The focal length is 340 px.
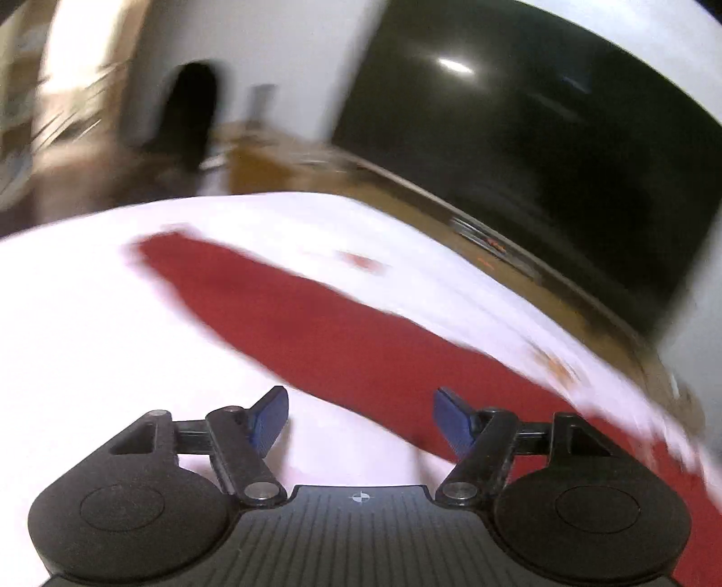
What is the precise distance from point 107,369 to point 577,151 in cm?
91.9

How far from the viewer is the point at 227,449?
0.07 meters

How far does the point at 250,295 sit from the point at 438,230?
2.341 feet

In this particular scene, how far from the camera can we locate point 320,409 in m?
0.17

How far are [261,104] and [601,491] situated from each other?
4.726 ft

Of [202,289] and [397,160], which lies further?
[397,160]

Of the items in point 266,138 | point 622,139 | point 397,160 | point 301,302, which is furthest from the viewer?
point 266,138

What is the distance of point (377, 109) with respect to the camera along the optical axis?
841mm

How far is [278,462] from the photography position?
0.452ft

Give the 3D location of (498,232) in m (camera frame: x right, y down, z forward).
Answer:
(0.355, -0.201, 0.818)

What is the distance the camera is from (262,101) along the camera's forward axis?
1111 mm

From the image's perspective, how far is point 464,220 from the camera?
0.85m

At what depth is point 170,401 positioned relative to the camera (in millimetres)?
138

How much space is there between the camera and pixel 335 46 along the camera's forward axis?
1.03 m

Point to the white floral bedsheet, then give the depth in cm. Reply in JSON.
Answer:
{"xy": [113, 339], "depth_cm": 14.7}

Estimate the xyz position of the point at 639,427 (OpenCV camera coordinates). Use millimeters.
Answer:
(334, 143, 282)

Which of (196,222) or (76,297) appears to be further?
(196,222)

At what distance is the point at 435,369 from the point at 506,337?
0.13 m

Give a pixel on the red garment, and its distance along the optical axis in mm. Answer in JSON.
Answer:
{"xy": [343, 334], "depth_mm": 226}
